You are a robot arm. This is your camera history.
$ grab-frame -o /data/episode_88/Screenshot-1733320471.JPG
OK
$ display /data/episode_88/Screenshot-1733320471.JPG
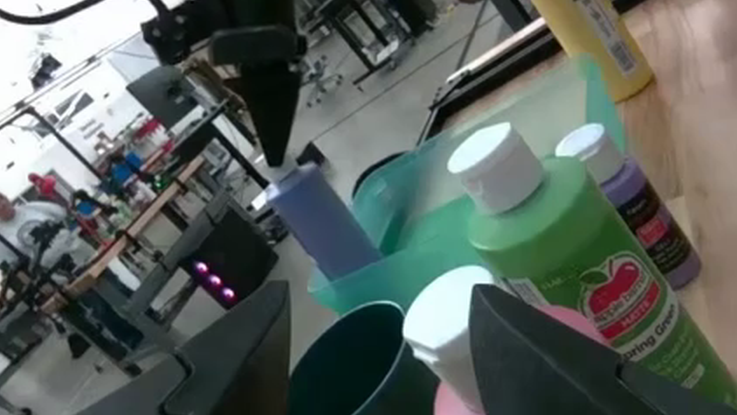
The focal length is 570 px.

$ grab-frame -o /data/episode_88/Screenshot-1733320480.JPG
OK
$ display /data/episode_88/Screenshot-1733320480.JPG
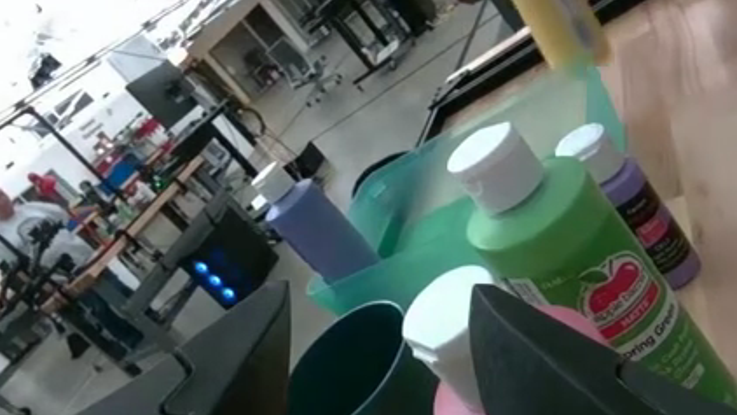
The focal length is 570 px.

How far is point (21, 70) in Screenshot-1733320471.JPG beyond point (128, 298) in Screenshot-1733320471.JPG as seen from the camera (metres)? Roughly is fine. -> 1.0
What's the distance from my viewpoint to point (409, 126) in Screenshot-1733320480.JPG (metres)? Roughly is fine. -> 3.6
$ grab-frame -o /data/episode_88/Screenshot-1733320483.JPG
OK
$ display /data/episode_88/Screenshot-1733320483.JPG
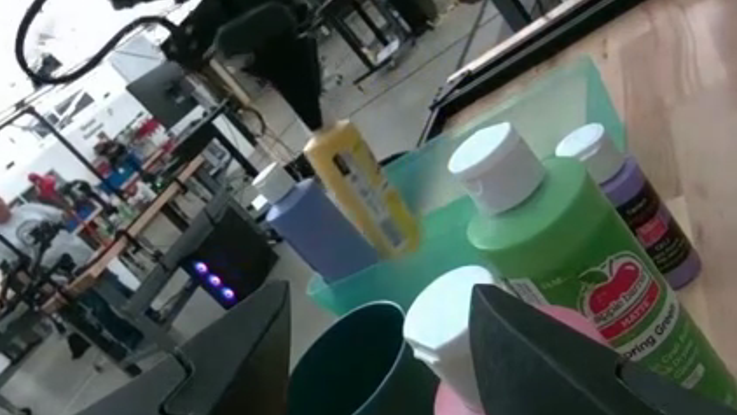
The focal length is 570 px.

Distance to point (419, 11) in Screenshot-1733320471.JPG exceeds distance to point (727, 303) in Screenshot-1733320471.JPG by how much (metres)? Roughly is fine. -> 4.4
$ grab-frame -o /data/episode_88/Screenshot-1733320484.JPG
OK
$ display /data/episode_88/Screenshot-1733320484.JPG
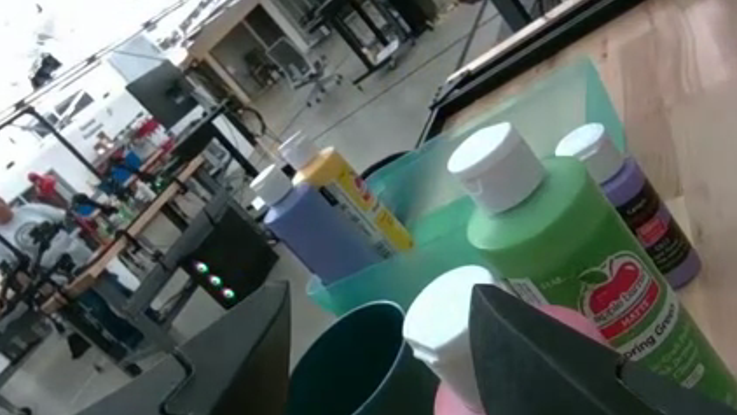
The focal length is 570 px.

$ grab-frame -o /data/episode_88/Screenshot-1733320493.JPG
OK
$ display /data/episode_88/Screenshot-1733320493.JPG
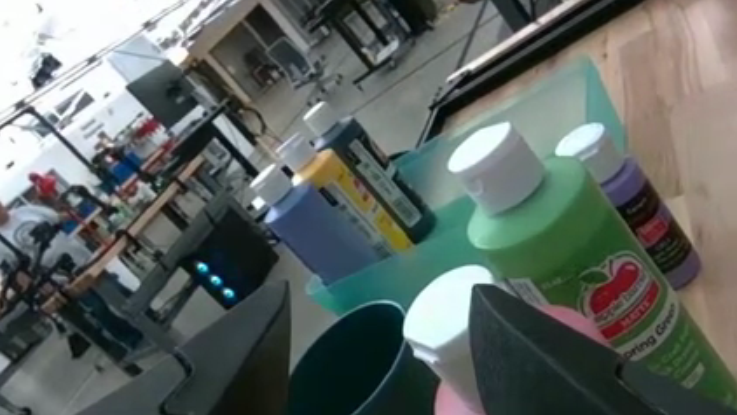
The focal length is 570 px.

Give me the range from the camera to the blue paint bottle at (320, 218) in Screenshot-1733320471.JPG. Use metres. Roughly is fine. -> 0.4
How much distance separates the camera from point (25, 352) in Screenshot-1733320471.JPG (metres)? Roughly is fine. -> 3.4
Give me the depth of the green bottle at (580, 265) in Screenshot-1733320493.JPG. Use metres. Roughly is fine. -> 0.2
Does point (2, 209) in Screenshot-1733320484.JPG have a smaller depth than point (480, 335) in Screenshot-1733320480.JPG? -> Nope
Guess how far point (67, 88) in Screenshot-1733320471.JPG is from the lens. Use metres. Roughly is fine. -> 3.9
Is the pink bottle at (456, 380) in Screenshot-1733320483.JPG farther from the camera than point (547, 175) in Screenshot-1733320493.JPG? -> Nope
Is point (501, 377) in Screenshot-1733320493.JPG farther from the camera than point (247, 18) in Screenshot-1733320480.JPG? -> Nope
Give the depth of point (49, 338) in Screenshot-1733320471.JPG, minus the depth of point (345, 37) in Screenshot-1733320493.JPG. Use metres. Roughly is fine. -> -1.4
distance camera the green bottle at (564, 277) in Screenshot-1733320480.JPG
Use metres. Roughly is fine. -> 0.2
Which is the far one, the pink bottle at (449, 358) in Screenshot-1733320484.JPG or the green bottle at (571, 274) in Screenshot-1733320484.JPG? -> green bottle
